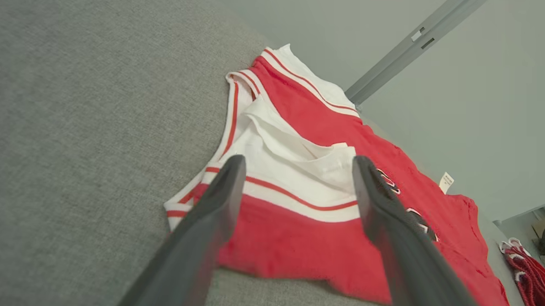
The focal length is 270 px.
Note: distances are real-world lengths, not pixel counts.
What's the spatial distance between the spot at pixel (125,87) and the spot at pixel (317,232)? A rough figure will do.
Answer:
16 cm
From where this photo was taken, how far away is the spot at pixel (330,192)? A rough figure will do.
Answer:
22 cm
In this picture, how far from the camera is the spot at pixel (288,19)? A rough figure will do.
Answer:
63 cm
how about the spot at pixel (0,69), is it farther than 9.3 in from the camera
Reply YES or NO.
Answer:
NO
